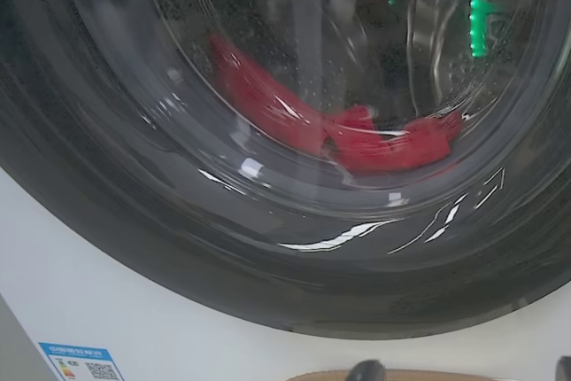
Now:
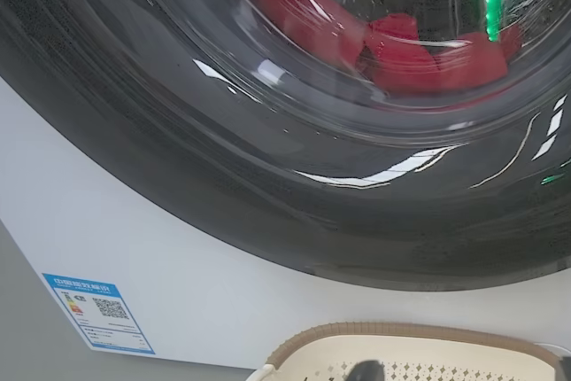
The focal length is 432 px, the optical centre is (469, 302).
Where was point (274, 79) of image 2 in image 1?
[255, 172]
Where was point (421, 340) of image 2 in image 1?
out of view
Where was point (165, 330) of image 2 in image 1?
out of view
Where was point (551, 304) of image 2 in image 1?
[508, 343]
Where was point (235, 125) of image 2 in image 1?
[219, 208]
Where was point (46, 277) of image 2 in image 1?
[42, 346]
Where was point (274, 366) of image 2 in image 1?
out of view
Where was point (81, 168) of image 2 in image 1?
[82, 248]
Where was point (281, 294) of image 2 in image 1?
[263, 349]
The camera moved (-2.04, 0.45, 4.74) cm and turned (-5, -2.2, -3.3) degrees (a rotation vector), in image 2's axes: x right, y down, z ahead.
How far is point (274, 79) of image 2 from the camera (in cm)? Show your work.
Match in image 1: (255, 172)
Lens distortion: too large to triangulate
Depth by eye ~ 28.2 cm
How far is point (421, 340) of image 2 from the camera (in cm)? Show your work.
Match in image 1: out of view, so can't triangulate
Depth by eye ~ 41.9 cm
